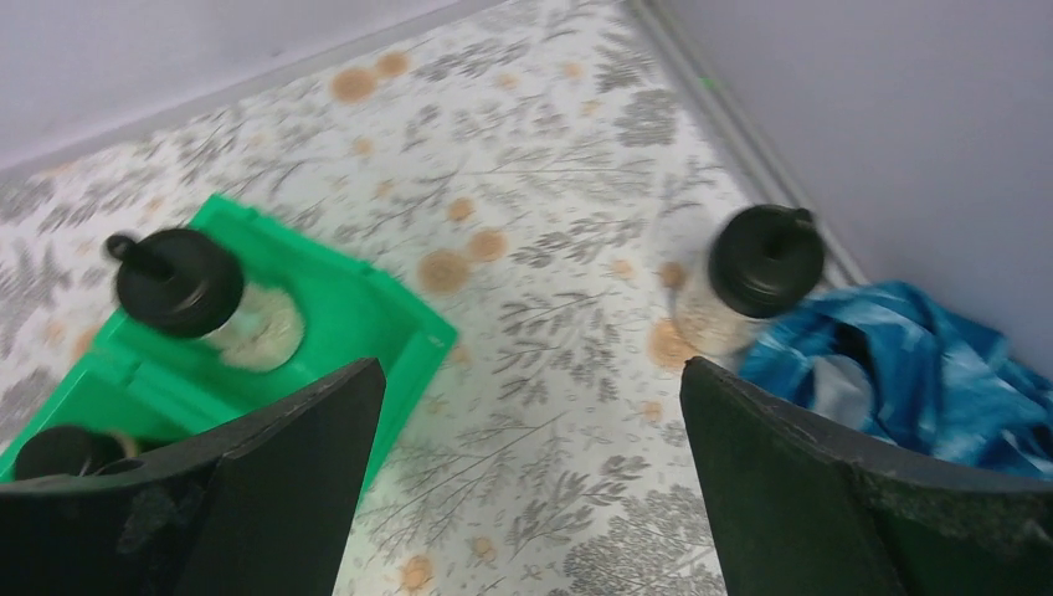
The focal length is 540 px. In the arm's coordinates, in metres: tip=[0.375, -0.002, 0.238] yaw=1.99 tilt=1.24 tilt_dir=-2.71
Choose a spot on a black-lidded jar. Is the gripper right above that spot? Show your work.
Black-lidded jar: at (755, 273)
Going straight down, the gripper lands at: (544, 451)
Error right in the picture ~ 0.118 m
Error up in the picture ~ 0.082 m
Picture right, in the arm's axes = (cos(yaw), sin(yaw)) = (cos(1.99), sin(1.99)) = (-0.407, 0.913)
Picture up, in the arm's axes = (-sin(yaw), cos(yaw)) = (-0.913, -0.407)
Move = error right * picture right + error up * picture up = 0.118 * (-0.407, 0.913) + 0.082 * (-0.913, -0.407) = (-0.123, 0.074) m
New position = tip + move = (0.375, -0.002) + (-0.123, 0.074) = (0.252, 0.072) m
Distance to move = sqrt((-0.123)**2 + 0.074**2) = 0.144 m
Lined up (within 0.02 m)? 0.144 >= 0.02, so no
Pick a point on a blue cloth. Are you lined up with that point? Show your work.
Blue cloth: at (949, 400)
Going straight down, the gripper lands at: (544, 451)
Error right in the picture ~ 0.247 m
Error up in the picture ~ 0.023 m
Picture right, in the arm's axes = (cos(yaw), sin(yaw)) = (cos(1.99), sin(1.99)) = (-0.407, 0.913)
Picture up, in the arm's axes = (-sin(yaw), cos(yaw)) = (-0.913, -0.407)
Move = error right * picture right + error up * picture up = 0.247 * (-0.407, 0.913) + 0.023 * (-0.913, -0.407) = (-0.122, 0.216) m
New position = tip + move = (0.375, -0.002) + (-0.122, 0.216) = (0.253, 0.214) m
Distance to move = sqrt((-0.122)**2 + 0.216**2) = 0.248 m
Lined up (within 0.02 m)? 0.248 >= 0.02, so no
